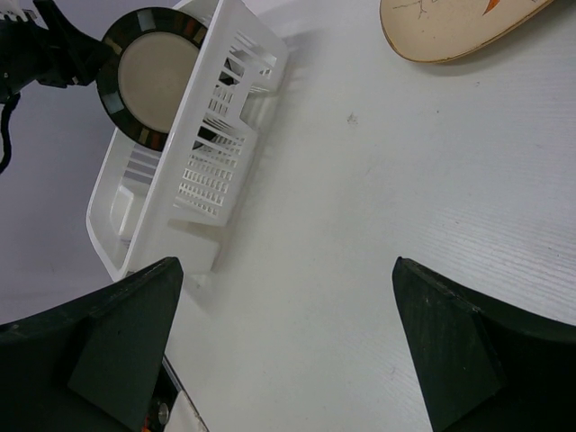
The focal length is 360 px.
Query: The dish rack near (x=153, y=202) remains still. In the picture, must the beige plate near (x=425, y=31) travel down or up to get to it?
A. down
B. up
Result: A
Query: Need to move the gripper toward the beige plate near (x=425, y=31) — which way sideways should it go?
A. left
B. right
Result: B
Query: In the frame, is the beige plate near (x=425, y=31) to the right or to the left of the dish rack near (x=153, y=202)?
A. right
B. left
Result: A
